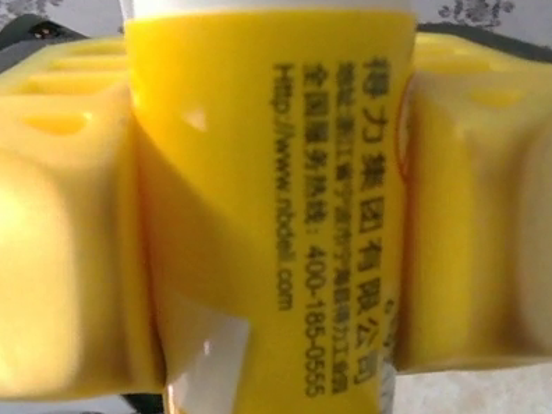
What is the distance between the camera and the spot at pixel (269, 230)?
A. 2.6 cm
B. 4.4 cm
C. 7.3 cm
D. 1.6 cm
B.
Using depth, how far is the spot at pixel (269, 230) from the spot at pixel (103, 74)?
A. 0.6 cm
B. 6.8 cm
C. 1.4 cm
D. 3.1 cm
D.
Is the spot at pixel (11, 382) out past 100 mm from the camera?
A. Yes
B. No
B.
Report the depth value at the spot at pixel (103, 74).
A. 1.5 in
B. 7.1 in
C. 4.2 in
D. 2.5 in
D.
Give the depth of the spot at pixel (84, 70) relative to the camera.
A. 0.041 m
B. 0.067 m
B.
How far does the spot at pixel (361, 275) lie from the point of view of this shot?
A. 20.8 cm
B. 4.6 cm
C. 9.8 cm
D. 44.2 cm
B.
